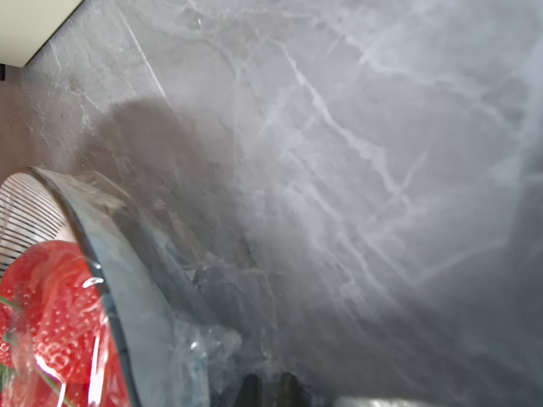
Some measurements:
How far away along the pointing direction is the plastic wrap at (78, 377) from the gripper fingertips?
approximately 0.5 inches
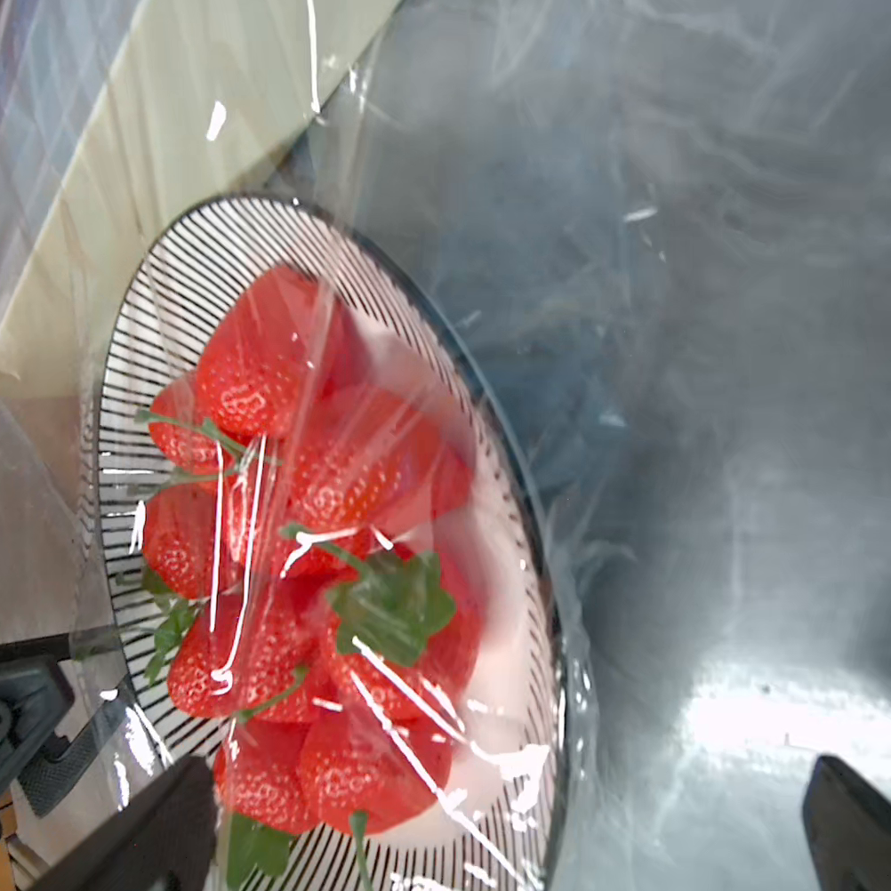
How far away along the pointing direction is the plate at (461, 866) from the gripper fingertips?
approximately 1.3 inches
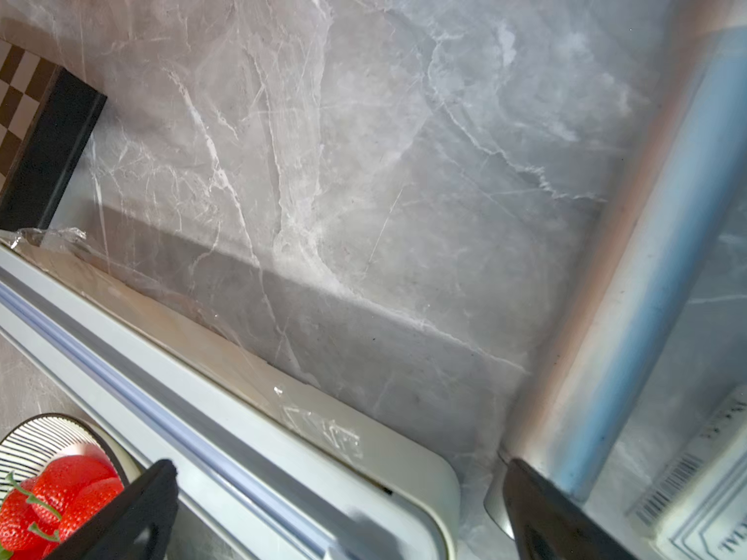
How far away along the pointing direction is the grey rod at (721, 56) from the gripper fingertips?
approximately 2.8 inches
